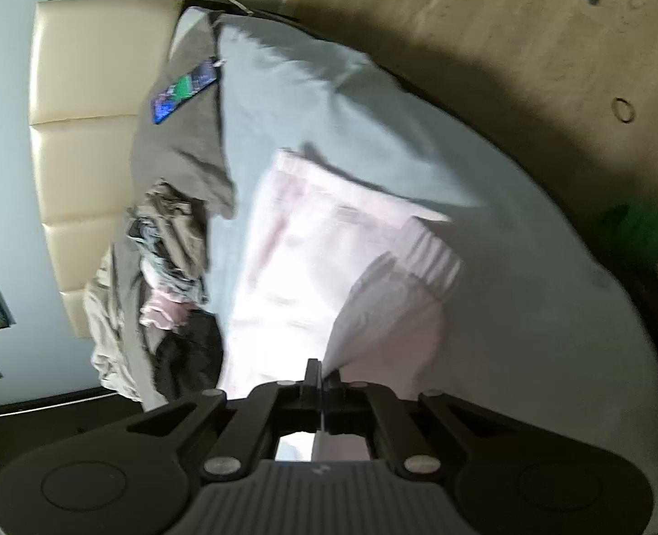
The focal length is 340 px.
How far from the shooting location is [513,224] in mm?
246

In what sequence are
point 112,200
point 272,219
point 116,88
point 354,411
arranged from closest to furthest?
point 354,411
point 272,219
point 116,88
point 112,200

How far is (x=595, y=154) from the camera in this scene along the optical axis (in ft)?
1.584

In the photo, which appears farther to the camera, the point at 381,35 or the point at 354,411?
the point at 381,35

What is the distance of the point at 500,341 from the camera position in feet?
0.696

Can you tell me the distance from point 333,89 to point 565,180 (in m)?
0.521

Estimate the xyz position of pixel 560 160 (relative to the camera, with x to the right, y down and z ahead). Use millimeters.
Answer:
(472, -225, 552)

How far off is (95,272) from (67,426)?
5.002 feet

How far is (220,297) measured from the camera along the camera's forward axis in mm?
667

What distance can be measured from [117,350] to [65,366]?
1.344 m

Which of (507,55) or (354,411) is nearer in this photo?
(354,411)

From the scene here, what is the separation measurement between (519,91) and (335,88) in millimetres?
514

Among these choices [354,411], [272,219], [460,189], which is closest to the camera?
[354,411]

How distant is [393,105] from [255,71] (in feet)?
0.873

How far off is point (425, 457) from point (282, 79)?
0.464 meters

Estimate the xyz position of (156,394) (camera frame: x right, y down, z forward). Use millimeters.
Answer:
(-463, 334, 774)

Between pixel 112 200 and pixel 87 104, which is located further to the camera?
pixel 112 200

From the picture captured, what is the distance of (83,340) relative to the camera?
1.716m

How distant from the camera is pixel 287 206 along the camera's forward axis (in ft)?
1.196

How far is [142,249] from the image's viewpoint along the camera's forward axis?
692 mm

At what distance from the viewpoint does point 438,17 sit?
0.684 meters

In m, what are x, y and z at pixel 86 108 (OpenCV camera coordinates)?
(-0.863, -0.584, 0.882)

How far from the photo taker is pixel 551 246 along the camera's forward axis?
9.78 inches
